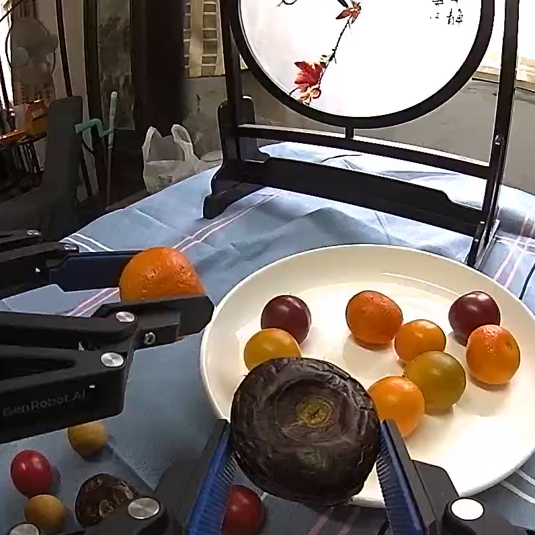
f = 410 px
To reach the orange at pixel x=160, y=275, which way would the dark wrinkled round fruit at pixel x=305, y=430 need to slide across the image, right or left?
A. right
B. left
B
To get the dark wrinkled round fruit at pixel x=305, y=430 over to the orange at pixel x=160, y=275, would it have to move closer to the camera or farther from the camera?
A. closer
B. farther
B
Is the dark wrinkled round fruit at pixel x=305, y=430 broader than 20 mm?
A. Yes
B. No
A
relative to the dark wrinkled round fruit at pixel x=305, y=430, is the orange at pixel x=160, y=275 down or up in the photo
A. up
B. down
A
